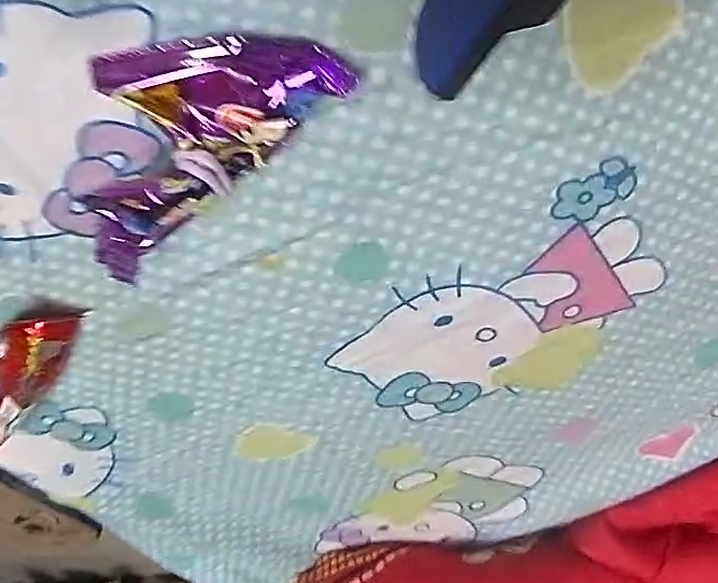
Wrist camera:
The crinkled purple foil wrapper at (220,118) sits 156 mm from the camera.
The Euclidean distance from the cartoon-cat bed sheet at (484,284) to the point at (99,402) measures 161 mm.
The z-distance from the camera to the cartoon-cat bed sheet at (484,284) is 221 mm.
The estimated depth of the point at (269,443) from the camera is 284 mm.
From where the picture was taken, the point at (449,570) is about 345 mm away.
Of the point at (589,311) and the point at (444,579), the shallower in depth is the point at (589,311).
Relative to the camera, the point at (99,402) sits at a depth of 258 mm.
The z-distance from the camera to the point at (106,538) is 1658 mm.
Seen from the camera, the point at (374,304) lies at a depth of 226 mm.
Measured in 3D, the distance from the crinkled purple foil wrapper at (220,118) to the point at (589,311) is 152 mm.
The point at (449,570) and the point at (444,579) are 6 mm apart.
